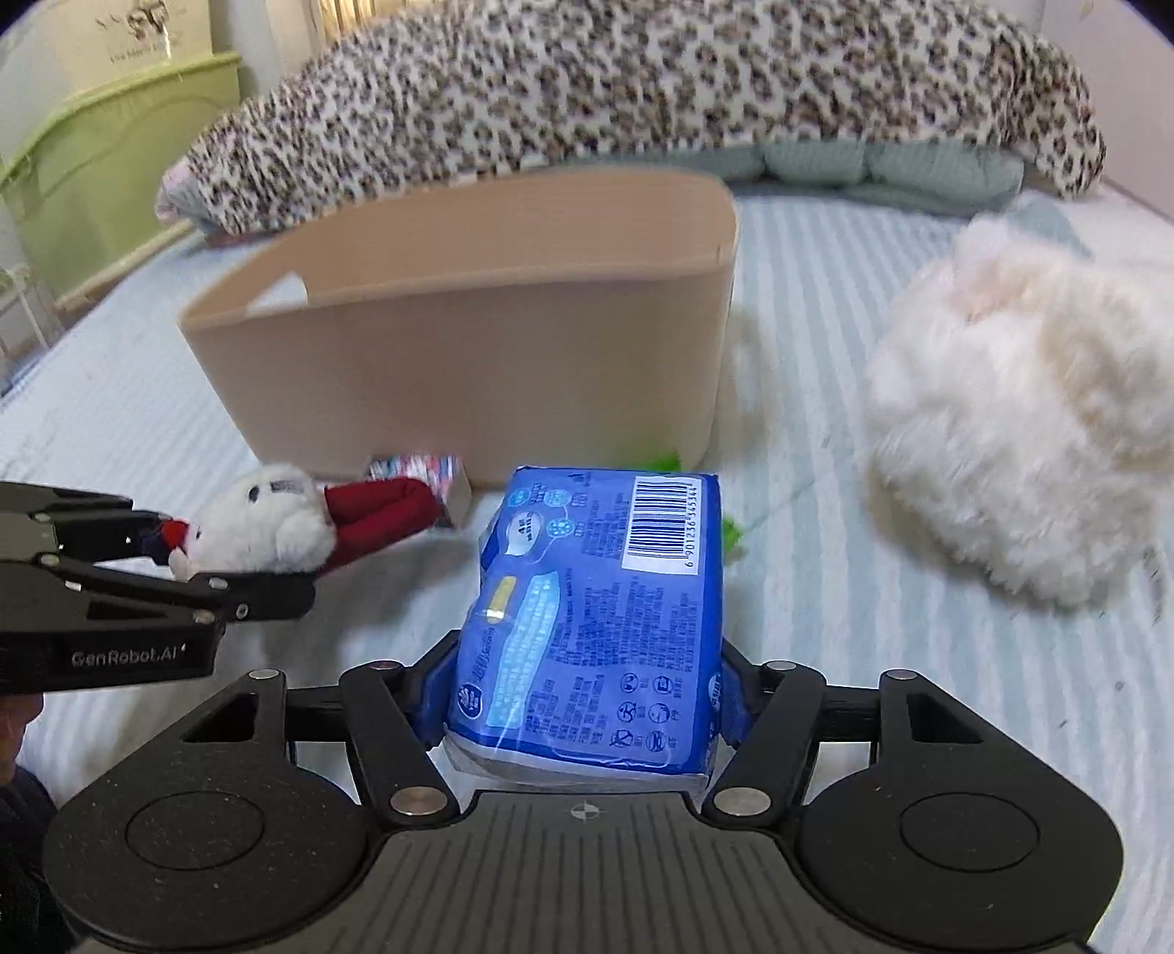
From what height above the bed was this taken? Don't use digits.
Nineteen centimetres
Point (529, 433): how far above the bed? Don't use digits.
Four centimetres
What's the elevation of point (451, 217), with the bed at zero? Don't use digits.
Eight centimetres
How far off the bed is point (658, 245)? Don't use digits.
Five centimetres
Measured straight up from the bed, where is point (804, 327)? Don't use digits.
Zero centimetres
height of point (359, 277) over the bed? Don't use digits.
Four centimetres
